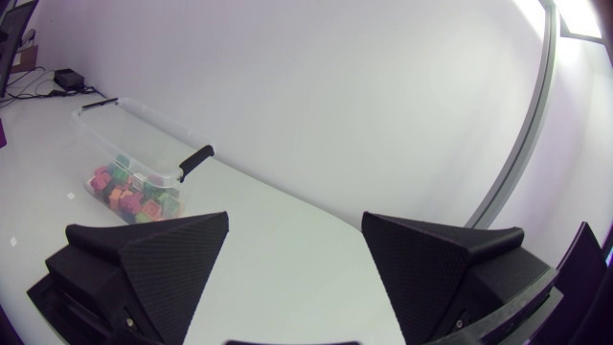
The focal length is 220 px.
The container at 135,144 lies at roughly 41.5 centimeters from the camera.
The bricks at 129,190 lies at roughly 27.5 centimeters from the camera.
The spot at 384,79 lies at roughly 58.4 centimeters from the camera.
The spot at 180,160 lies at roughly 42.2 centimeters from the camera.
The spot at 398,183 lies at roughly 69.4 centimeters from the camera.
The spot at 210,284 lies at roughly 31.9 centimeters from the camera.
